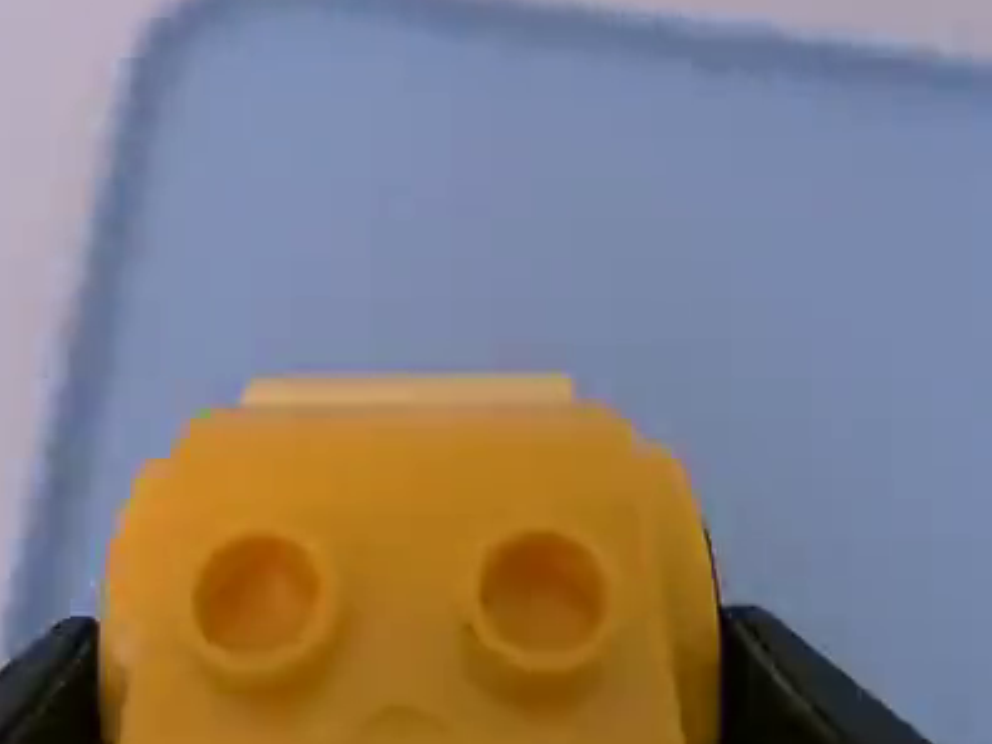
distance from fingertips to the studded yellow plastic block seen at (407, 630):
29 millimetres
